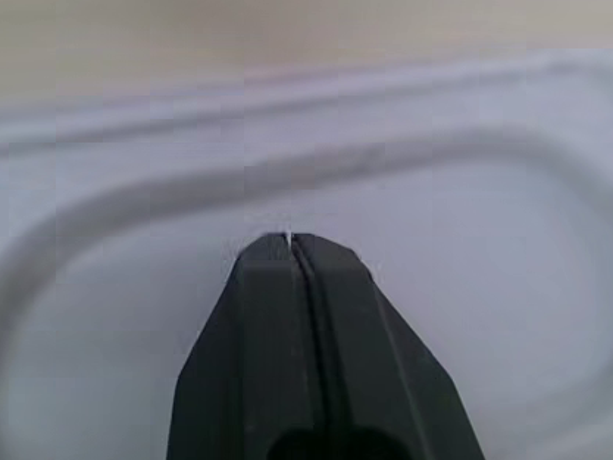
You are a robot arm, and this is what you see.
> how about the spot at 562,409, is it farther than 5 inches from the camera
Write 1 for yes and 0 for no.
0
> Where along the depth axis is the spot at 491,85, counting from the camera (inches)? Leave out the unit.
5.4
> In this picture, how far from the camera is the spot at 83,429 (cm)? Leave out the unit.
8.4
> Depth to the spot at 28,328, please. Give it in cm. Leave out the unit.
8.7
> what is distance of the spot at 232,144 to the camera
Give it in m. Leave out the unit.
0.109
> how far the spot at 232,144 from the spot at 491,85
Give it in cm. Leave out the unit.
6.4
